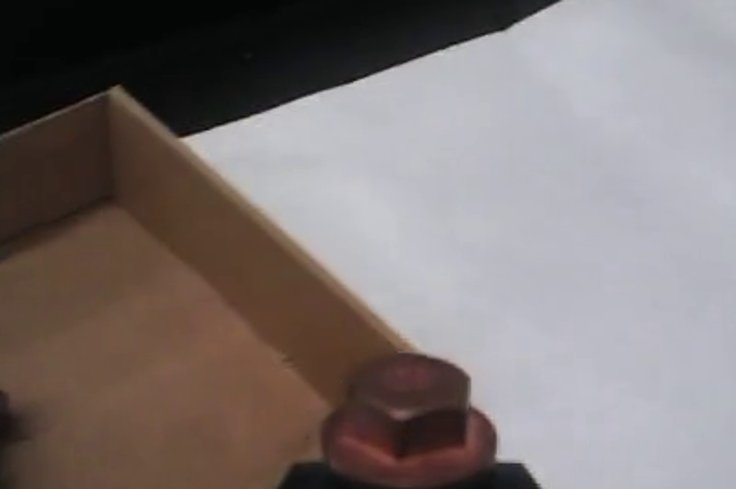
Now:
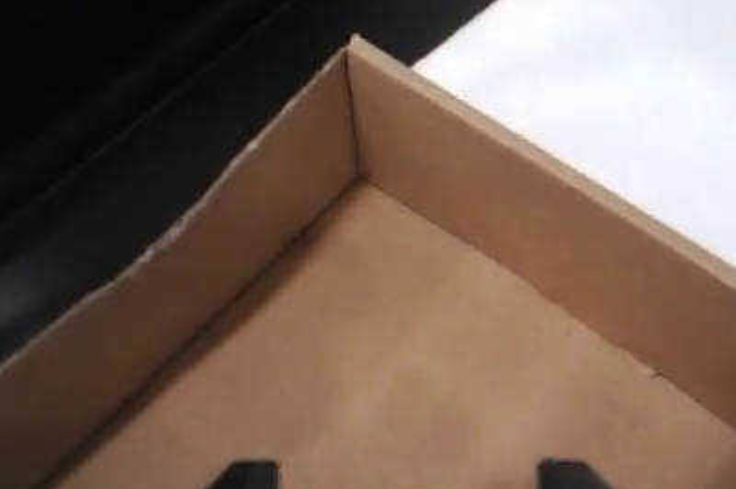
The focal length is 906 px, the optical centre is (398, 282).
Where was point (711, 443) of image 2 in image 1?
[303, 410]
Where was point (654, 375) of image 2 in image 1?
[284, 360]
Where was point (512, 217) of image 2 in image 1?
[202, 230]
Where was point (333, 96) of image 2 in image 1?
[92, 123]
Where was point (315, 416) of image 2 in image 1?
[21, 339]
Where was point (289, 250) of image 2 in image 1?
[40, 231]
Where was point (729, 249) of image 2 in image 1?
[357, 300]
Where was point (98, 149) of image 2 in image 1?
out of view
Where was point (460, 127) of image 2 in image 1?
[176, 156]
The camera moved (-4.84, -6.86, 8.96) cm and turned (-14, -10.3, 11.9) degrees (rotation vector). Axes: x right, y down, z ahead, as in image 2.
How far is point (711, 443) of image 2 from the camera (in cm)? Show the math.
Match in image 1: (303, 410)
Lens distortion: small
With the camera's turn undone = (303, 410) rotated by (14, 10.3, -11.9) degrees = (471, 188)
Disparity in y = 188 - 443 = -255 px
Pixels from centre = 188 - 282 = -94 px
Depth = (focal length * move down - pixels from centre * move ahead) / disparity = (906 * (-6.86) - (-94) * 8.96) / (-255) = (-6215.16 - (-842.24)) / (-255) = -5372.92 / (-255) = 21.1 cm
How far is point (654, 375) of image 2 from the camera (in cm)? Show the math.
Match in image 1: (284, 360)
Lens distortion: small
With the camera's turn undone = (284, 360) rotated by (14, 10.3, -11.9) degrees = (442, 143)
Disparity in y = 143 - 375 = -232 px
Pixels from centre = 143 - 282 = -139 px
Depth = (focal length * move down - pixels from centre * move ahead) / disparity = (906 * (-6.86) - (-139) * 8.96) / (-232) = (-6215.16 - (-1245.44)) / (-232) = -4969.72 / (-232) = 21.4 cm
